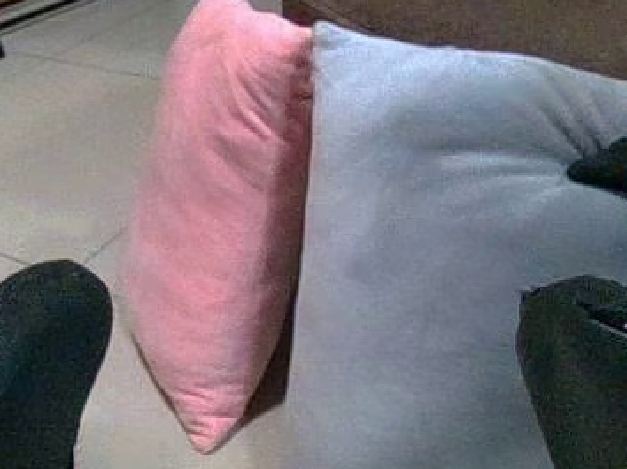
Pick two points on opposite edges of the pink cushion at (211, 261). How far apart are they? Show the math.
Real span ~ 39.0 cm
Edge pixels: (184, 426), (253, 12)
Span in pixels = sqrt((253 - 184)**2 + (426 - 12)**2) = 420 px
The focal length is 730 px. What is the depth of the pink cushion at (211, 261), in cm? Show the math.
Depth = focal length * real span / span in pixels = 730 * 39.0 / 420 = 67.8 cm
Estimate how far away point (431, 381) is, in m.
0.423
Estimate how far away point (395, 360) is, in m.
0.435
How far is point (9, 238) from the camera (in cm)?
99.9
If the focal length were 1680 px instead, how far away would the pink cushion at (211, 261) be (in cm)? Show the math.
Depth = focal length * real span / span in pixels = 1680 * 39.0 / 420 = 156.0 cm
